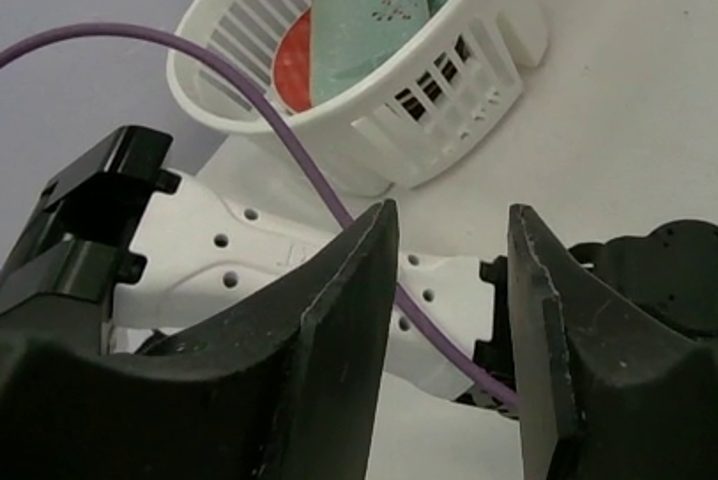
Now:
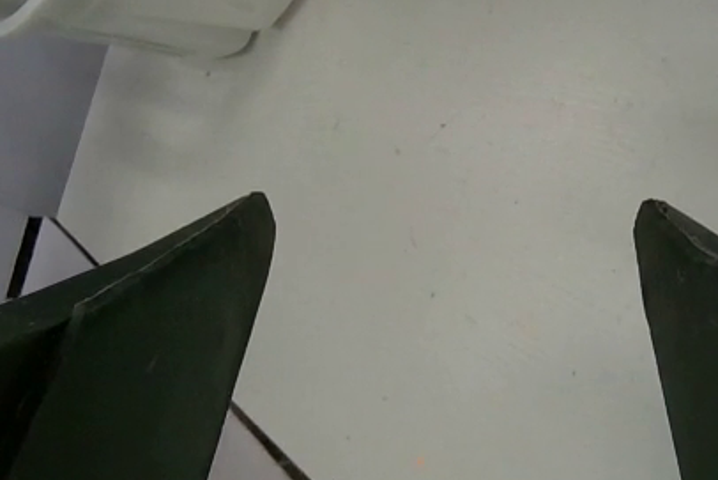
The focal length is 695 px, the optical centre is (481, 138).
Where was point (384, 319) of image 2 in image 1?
[472, 435]
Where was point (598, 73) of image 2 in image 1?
hidden
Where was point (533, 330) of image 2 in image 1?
hidden
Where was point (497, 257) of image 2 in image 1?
hidden
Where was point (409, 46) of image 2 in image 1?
hidden
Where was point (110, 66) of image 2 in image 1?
[215, 161]
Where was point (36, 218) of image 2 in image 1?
hidden
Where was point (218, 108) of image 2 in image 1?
[333, 231]
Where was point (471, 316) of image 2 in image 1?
hidden
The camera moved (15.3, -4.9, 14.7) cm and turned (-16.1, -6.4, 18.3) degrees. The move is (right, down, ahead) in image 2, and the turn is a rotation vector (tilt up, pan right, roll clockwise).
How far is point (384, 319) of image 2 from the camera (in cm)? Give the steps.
Match in image 1: (472, 435)
Lens distortion: small
Corrected for the turn = (472, 435) rotated by (16.1, 6.4, -18.3) degrees = (605, 206)
Shift in x = 605 - 384 = 221 px
Pixels from centre = 605 - 481 = 124 px
Depth = (focal length × move right - pixels from centre × move ahead) / shift = (695 × 15.3 - 124 × 14.7) / 221 = (10633.5 - 1822.8) / 221 = 8810.7 / 221 = 39.9 cm
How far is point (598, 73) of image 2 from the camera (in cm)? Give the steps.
Match in image 1: hidden, so can't triangulate
Estimated depth ≈ 33.3 cm
